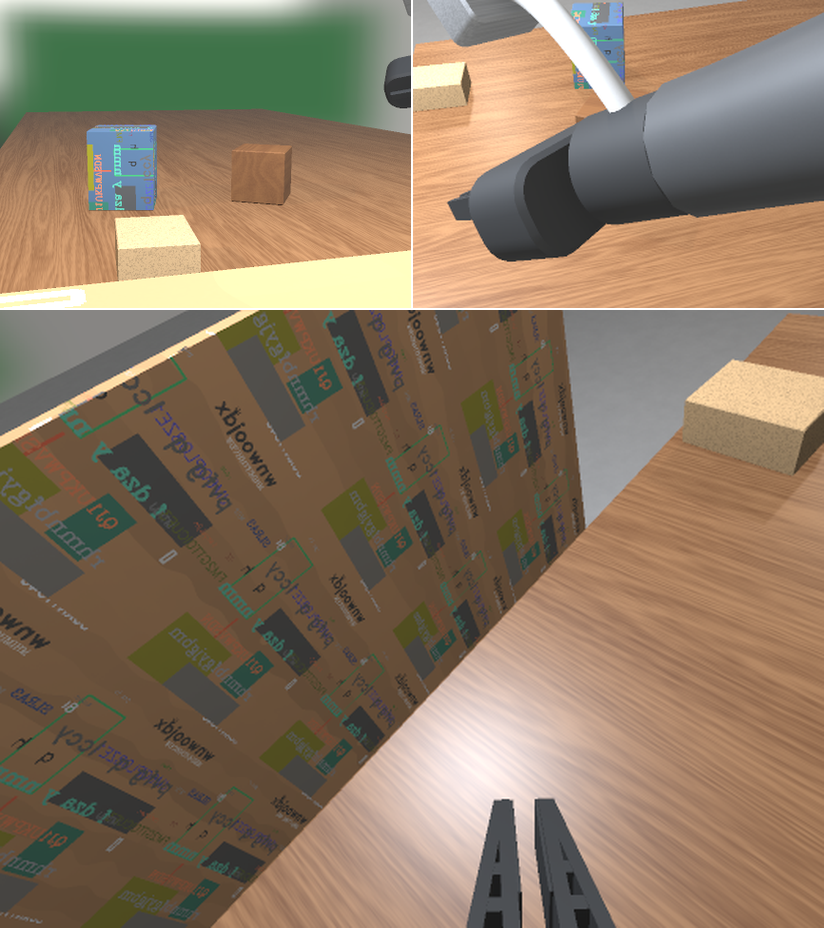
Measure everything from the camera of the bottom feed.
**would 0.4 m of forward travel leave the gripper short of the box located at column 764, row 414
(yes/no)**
no

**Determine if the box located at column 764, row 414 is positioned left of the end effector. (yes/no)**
no

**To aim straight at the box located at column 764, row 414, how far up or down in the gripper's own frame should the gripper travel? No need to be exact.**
0.12 m up

